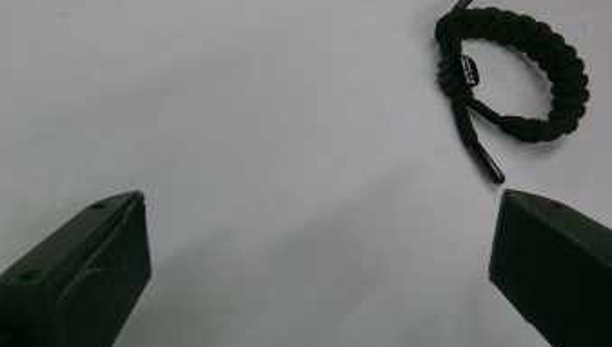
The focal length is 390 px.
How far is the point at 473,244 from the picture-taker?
0.137 m

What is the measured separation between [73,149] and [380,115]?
4.36 inches

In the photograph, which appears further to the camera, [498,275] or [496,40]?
[496,40]

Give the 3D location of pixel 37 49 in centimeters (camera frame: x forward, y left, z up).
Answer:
(14.0, 10.0, 4.6)

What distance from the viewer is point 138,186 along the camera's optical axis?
0.124 meters

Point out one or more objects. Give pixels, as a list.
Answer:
- braided bracelet (513, 75)

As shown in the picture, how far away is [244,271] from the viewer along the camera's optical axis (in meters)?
0.118

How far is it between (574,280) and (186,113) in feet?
0.393

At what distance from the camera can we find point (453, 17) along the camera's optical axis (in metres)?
0.170

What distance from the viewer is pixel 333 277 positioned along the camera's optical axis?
12.2cm

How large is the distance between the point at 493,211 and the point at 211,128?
105 mm

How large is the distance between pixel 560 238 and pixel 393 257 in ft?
0.195

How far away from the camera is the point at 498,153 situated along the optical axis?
15.7 cm

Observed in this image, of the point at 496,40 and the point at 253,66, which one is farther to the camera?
the point at 496,40

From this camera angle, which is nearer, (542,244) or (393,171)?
(542,244)

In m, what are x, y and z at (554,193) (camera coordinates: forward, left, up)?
(0.154, -0.093, -0.008)

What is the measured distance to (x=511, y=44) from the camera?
0.602 feet

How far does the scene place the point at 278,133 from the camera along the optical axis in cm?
14.3
